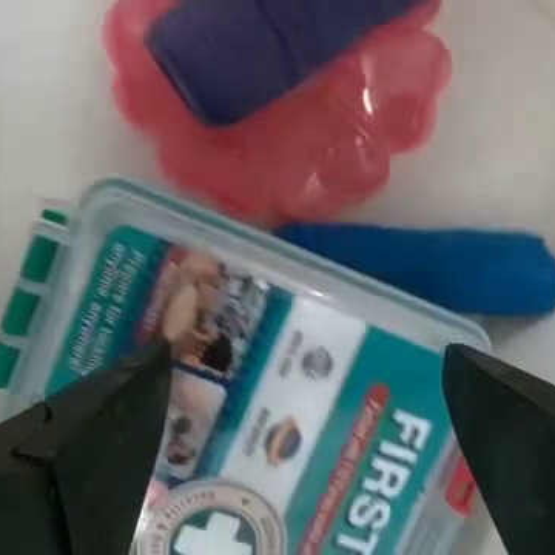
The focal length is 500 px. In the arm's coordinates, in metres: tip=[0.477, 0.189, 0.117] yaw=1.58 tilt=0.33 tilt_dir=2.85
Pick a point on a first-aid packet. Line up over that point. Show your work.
First-aid packet: at (252, 409)
Spot straight below the gripper: (306, 357)
Gap right in the image ≈ -0.013 m
Gap up in the image ≈ -0.012 m
Image right, in the arm's axes = (cos(yaw), sin(yaw)) = (cos(1.58), sin(1.58)) = (-0.009, 1.000)
Image up, in the arm's axes = (-sin(yaw), cos(yaw)) = (-1.000, -0.009)
Move = gap right × image right + gap up × image up = -0.013 × (-0.009, 1.000) + (-0.012) × (-1.000, -0.009) = (0.012, -0.013) m
Target = tip + move = (0.477, 0.189) + (0.012, -0.013) = (0.489, 0.176) m
Distance to move = √(0.012² + (-0.013)²) = 0.018 m
Lined up before moving (within 0.02 m)? 0.018 < 0.02, so yes
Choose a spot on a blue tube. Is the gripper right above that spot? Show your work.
Blue tube: at (429, 270)
Spot straight below the gripper: (306, 357)
Gap right in the image ≈ 0.055 m
Gap up in the image ≈ 0.020 m
Image right, in the arm's axes = (cos(yaw), sin(yaw)) = (cos(1.58), sin(1.58)) = (-0.009, 1.000)
Image up, in the arm's axes = (-sin(yaw), cos(yaw)) = (-1.000, -0.009)
Move = gap right × image right + gap up × image up = 0.055 × (-0.009, 1.000) + 0.020 × (-1.000, -0.009) = (-0.020, 0.055) m
Target = tip + move = (0.477, 0.189) + (-0.020, 0.055) = (0.457, 0.244) m
Distance to move = √((-0.020)² + 0.055²) = 0.059 m
Lined up (within 0.02 m)? 0.059 ≥ 0.02, so no
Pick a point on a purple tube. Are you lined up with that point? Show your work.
Purple tube: at (252, 47)
Spot straight below the gripper: (306, 357)
Gap right in the image ≈ -0.010 m
Gap up in the image ≈ 0.088 m
Image right, in the arm's axes = (cos(yaw), sin(yaw)) = (cos(1.58), sin(1.58)) = (-0.009, 1.000)
Image up, in the arm's axes = (-sin(yaw), cos(yaw)) = (-1.000, -0.009)
Move = gap right × image right + gap up × image up = -0.010 × (-0.009, 1.000) + 0.088 × (-1.000, -0.009) = (-0.088, -0.011) m
Target = tip + move = (0.477, 0.189) + (-0.088, -0.011) = (0.389, 0.178) m
Distance to move = √((-0.088)² + (-0.011)²) = 0.089 m
Lined up (within 0.02 m)? 0.089 ≥ 0.02, so no
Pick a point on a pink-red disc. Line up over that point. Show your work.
Pink-red disc: at (289, 116)
Spot straight below the gripper: (306, 357)
Gap right in the image ≈ 0.004 m
Gap up in the image ≈ 0.074 m
Image right, in the arm's axes = (cos(yaw), sin(yaw)) = (cos(1.58), sin(1.58)) = (-0.009, 1.000)
Image up, in the arm's axes = (-sin(yaw), cos(yaw)) = (-1.000, -0.009)
Move = gap right × image right + gap up × image up = 0.004 × (-0.009, 1.000) + 0.074 × (-1.000, -0.009) = (-0.074, 0.003) m
Target = tip + move = (0.477, 0.189) + (-0.074, 0.003) = (0.403, 0.192) m
Distance to move = √((-0.074)² + 0.003²) = 0.074 m
Lined up before moving (within 0.02 m)? 0.074 ≥ 0.02, so no
